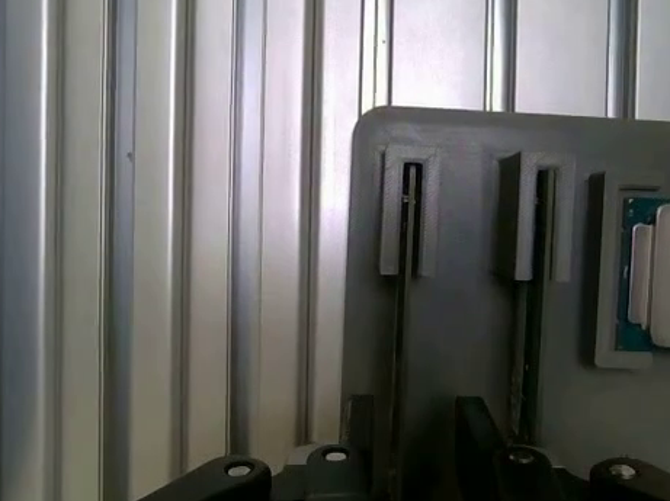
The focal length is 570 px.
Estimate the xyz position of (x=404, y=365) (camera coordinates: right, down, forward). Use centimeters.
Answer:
(2.0, 3.3, 16.4)

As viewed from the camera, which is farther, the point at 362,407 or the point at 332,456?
the point at 362,407

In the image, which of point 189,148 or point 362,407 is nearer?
point 362,407

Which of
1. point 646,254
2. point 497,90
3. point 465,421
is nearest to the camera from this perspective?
point 465,421

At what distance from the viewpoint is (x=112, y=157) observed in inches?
7.28

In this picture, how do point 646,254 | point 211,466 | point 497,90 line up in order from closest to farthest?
point 211,466
point 646,254
point 497,90

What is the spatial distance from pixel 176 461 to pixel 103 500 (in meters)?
0.026

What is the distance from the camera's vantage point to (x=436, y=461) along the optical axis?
0.575 ft

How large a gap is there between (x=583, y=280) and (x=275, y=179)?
3.98 inches

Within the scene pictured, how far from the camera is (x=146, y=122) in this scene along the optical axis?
18.3 cm

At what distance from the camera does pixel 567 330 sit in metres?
0.172

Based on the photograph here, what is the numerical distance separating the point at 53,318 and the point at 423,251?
11.9 cm

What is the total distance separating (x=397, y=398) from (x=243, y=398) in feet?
0.168

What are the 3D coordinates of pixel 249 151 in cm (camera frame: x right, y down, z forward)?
(-2.7, -3.1, 18.4)

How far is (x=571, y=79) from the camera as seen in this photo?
177 millimetres

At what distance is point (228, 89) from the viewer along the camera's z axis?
0.598 feet

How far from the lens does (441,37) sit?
0.586 feet

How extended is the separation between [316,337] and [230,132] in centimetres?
7.0

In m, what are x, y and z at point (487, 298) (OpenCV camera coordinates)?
(0.047, 0.015, 0.174)

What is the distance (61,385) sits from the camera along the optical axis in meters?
0.185

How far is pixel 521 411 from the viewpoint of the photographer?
170 mm

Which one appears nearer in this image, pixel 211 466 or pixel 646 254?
pixel 211 466
